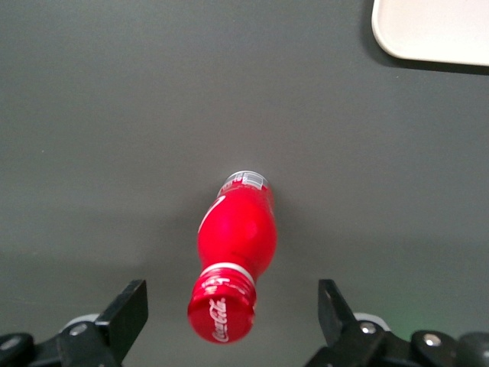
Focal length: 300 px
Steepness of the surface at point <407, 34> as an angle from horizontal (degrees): 0
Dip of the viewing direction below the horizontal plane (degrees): 77
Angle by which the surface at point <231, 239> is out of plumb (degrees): 22
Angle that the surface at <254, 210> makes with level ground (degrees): 80
